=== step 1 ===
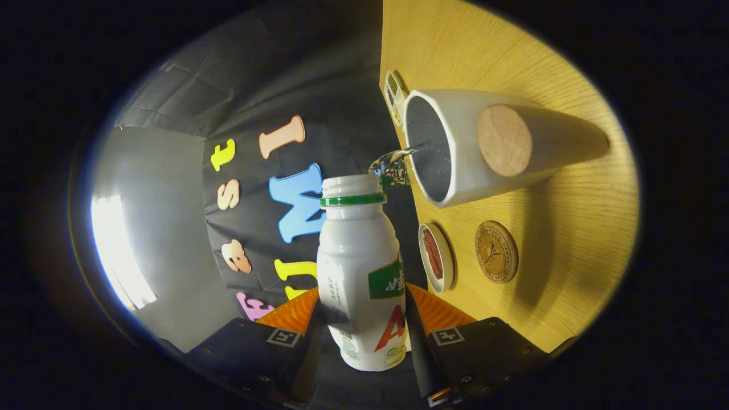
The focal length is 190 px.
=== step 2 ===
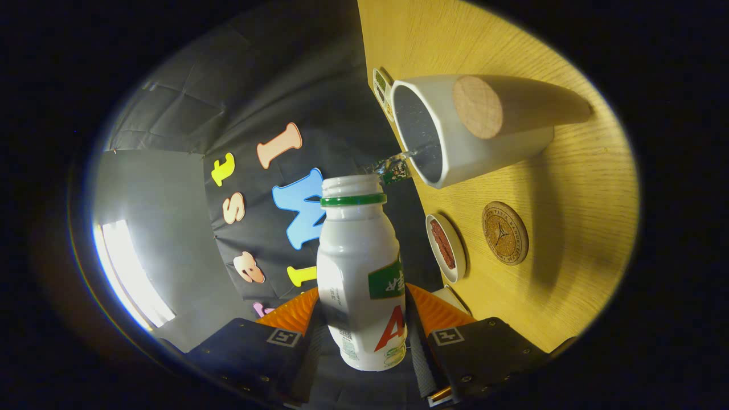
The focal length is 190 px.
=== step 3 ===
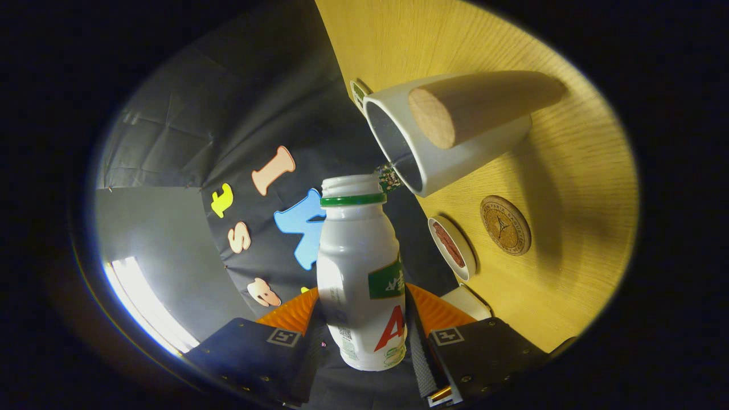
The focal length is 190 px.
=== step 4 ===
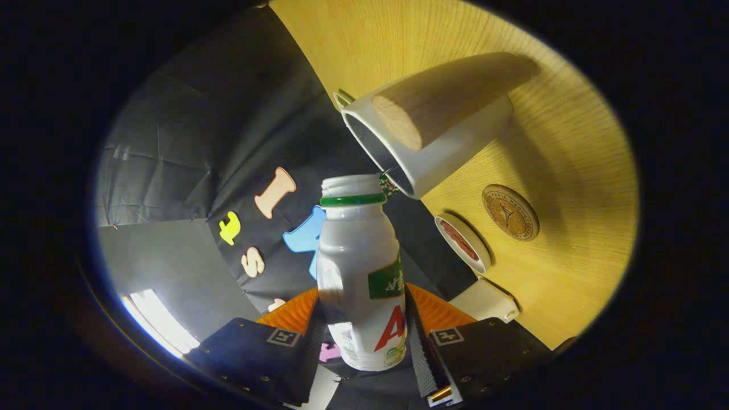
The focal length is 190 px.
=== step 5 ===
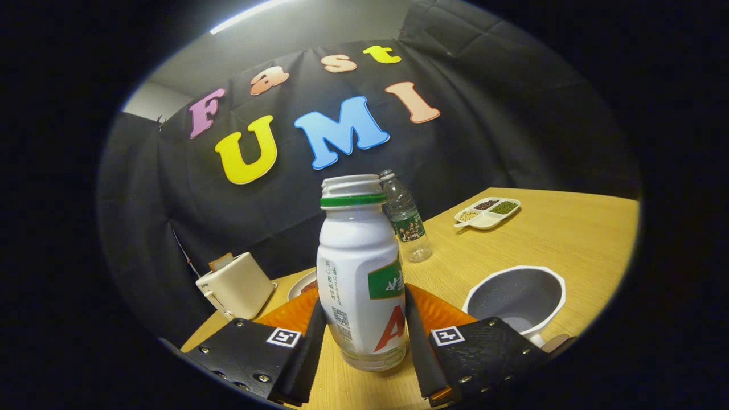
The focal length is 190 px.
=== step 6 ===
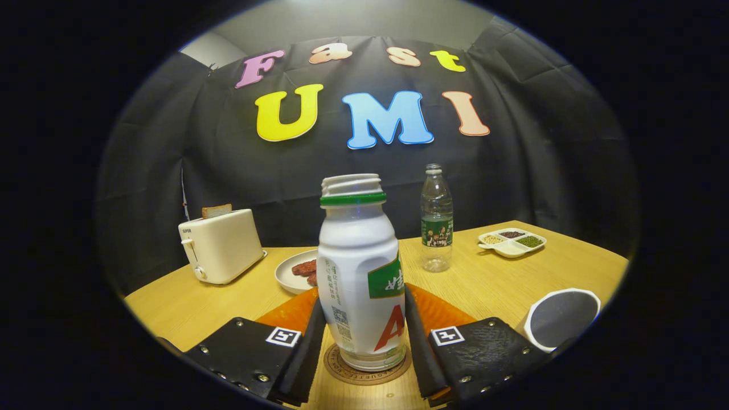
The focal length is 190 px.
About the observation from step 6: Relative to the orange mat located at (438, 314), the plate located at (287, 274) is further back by 7.8 inches.
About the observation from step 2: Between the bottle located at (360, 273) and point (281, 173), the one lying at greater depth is point (281, 173).
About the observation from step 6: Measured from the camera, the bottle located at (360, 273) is 3.6 inches away.
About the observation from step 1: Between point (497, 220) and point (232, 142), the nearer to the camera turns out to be point (497, 220).
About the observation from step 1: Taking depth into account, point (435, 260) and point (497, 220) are 9.4 inches apart.
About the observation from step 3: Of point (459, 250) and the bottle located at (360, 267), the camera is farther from point (459, 250).
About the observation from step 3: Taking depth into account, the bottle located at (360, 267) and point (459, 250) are 10.1 inches apart.
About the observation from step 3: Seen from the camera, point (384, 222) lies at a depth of 4.1 inches.
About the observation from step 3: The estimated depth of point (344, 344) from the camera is 4.0 inches.
